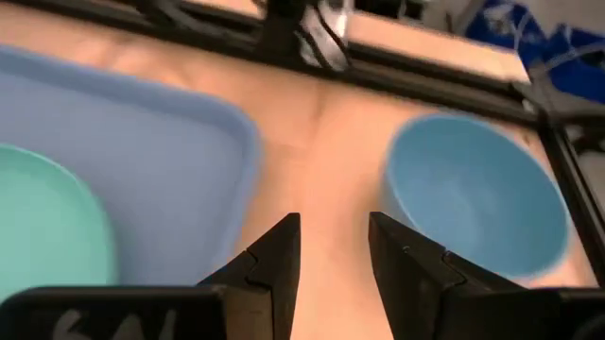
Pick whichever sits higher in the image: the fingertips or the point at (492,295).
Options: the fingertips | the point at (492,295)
the fingertips
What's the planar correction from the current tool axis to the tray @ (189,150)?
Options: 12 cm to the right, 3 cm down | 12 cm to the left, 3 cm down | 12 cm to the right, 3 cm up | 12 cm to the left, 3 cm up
12 cm to the left, 3 cm down
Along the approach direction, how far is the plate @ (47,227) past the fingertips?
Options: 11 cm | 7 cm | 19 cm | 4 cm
11 cm
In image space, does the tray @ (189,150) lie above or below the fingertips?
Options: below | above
above
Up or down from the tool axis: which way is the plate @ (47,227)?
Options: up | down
down
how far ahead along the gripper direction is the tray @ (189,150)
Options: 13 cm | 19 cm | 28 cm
19 cm
